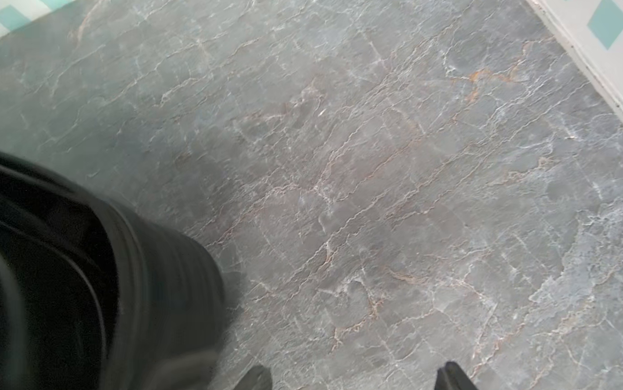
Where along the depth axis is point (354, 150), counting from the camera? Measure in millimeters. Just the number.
251
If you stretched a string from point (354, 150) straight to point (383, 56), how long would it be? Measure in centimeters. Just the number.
8.9
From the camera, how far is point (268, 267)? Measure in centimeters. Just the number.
23.7
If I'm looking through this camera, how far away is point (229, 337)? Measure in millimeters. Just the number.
227
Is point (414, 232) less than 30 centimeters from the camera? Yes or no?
Yes
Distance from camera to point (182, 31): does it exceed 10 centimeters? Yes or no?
Yes
